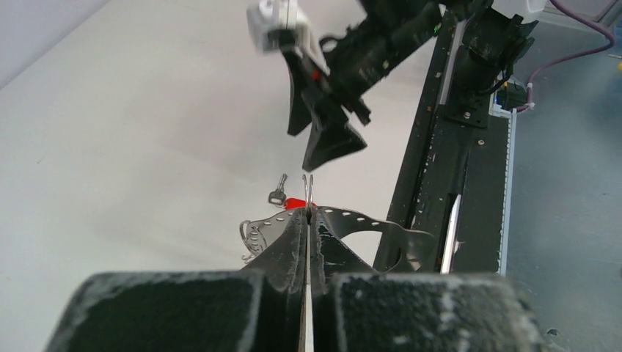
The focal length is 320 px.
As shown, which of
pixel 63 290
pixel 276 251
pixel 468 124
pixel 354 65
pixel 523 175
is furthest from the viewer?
pixel 468 124

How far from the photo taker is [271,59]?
604 millimetres

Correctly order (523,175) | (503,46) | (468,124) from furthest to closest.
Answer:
1. (468,124)
2. (523,175)
3. (503,46)

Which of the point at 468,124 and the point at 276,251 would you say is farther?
the point at 468,124

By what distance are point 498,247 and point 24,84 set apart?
2.702 feet

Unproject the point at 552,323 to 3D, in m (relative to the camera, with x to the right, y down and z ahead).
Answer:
(0.289, 0.176, 0.375)

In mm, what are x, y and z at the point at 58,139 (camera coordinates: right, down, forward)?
(-411, -61, 504)

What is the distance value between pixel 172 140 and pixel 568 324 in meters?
0.598

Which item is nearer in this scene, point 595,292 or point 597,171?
point 595,292

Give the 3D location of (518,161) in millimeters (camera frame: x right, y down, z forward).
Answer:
(325, -24, 492)

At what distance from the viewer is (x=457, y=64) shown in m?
0.576

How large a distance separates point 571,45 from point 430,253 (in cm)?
57.4

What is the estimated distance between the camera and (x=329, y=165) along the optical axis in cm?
48.8

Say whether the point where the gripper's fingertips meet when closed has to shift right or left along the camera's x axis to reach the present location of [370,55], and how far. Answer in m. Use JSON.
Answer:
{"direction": "right", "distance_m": 0.055}

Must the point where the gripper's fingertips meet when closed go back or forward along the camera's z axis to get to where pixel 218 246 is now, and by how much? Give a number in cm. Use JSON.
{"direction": "forward", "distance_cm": 27.0}

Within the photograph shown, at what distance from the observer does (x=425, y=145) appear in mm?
516

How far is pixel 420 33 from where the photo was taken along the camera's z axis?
28.4 cm

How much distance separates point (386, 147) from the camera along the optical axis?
1.669 ft

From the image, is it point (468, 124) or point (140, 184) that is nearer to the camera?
point (140, 184)

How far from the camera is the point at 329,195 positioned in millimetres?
462

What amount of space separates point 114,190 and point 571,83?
0.807m

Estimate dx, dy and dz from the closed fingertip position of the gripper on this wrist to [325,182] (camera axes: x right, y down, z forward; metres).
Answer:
(0.020, -0.010, 0.324)

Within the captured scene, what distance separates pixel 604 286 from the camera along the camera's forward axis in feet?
1.307

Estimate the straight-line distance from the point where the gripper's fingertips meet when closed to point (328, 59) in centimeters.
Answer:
19.9

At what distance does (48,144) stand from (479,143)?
0.692 meters

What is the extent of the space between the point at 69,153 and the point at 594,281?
76.9 cm

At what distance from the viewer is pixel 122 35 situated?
63.5cm
